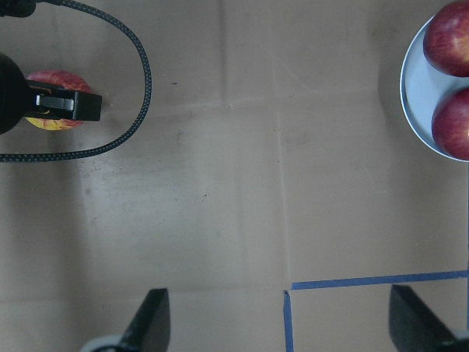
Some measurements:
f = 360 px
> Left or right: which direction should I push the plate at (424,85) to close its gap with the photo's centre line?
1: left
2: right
1: left
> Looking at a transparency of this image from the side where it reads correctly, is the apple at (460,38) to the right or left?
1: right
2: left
1: right
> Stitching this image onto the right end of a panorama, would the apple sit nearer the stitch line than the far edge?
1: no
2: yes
1: no
